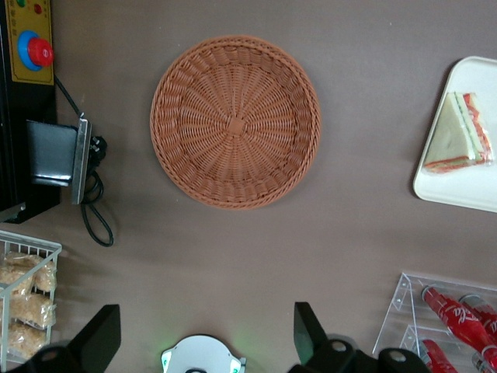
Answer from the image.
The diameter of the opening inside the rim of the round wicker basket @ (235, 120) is 277 millimeters.
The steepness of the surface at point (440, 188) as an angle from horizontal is 1 degree.
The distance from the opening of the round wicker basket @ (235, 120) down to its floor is 43 millimeters.
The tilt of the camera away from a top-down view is 15 degrees.
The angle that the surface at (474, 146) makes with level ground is 40 degrees.
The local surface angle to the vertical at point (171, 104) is 38 degrees.
